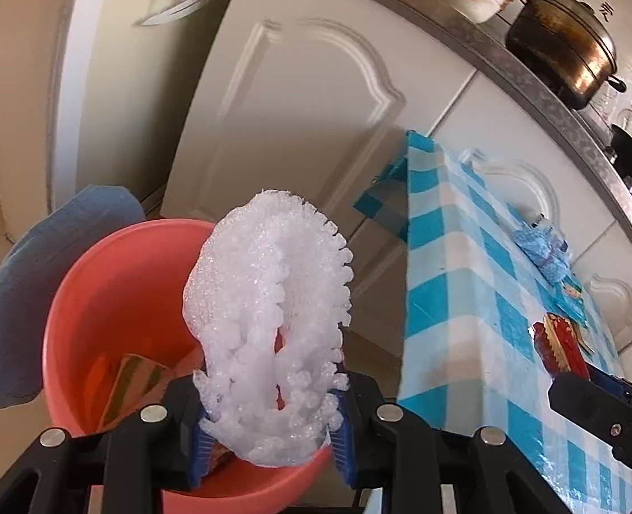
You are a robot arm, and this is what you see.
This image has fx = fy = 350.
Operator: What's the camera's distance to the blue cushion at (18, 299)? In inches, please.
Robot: About 7.4in from the camera.
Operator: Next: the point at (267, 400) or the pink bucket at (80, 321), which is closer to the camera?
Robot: I'd say the point at (267, 400).
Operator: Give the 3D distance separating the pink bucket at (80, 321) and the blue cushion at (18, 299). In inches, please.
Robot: They're about 2.2in apart.
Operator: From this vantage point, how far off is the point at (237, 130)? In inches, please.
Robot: Somewhere near 23.8in.
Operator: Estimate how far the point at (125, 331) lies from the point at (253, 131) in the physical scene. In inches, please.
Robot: 16.8in
